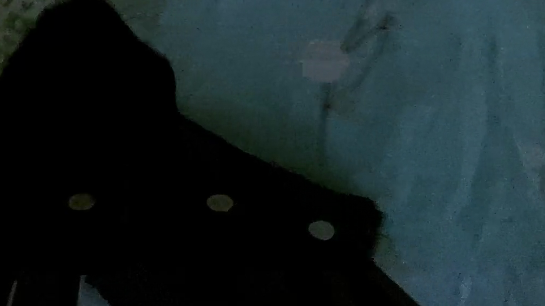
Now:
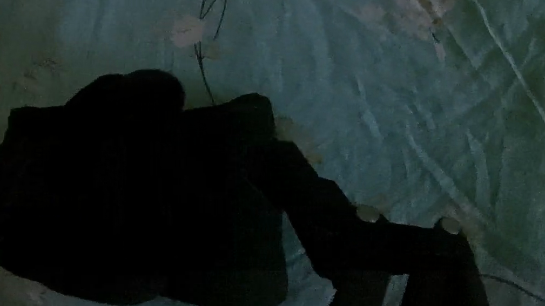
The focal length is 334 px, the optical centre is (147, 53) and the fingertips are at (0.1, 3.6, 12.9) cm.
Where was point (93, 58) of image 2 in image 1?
[198, 37]
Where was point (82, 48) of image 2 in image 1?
[191, 22]
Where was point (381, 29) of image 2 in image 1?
[533, 182]
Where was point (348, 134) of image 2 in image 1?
[437, 291]
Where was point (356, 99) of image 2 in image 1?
[468, 255]
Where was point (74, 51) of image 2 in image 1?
[181, 20]
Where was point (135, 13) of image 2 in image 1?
[264, 6]
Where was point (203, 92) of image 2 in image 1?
[310, 152]
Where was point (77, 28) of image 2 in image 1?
out of view
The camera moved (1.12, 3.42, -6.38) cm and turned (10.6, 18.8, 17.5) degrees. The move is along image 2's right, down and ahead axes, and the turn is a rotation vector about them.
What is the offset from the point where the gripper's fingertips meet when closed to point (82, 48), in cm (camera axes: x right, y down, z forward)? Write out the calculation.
Same point in image 1: (191, 22)
Lens distortion: small
With the camera's turn undone = (191, 22) rotated by (-10.6, -18.8, -17.5) degrees = (80, 89)
Disparity in y = 89 - 48 = 41 px
Pixels from centre = 89 - 53 = 36 px
Depth = (focal length · move down - pixels from centre · move ahead) / disparity = (334 · 3.42 - 36 · (-6.38)) / 41 = (1142.28 - (-229.68)) / 41 = 1371.96 / 41 = 33.5 cm
Right of the camera = (x - centre x) · depth / focal length = (82 - 147) · 33.5 / 334 = -6.5 cm
Down from the camera = (y - centre y) · depth / focal length = (48 - 53) · 33.5 / 334 = -0.5 cm
Offset = (right, down, depth) - fingertips = (-6.5, -0.5, 33.5) - (0.1, 3.6, 12.9) = (-6.6, -4.1, 20.6) cm
Between the fingers? no
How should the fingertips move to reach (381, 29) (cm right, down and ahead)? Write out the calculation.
Same point in image 1: (533, 182)
Lens distortion: noticeable, but triangulation still works here
With the camera's turn undone = (533, 182) rotated by (-10.6, -18.8, -17.5) degrees = (377, 127)
Disparity in y = 127 - 29 = 98 px
Pixels from centre = 127 - 53 = 74 px
Depth = (focal length · move down - pixels from centre · move ahead) / disparity = (334 · 3.42 - 74 · (-6.38)) / 98 = (1142.28 - (-472.12)) / 98 = 1614.4 / 98 = 16.5 cm
Right of the camera ≈ 14.2 cm
Down from the camera ≈ -1.5 cm
Offset = (right, down, depth) - fingertips = (14.2, -1.5, 16.5) - (0.1, 3.6, 12.9) = (14.1, -5.1, 3.6) cm
Between the fingers? no
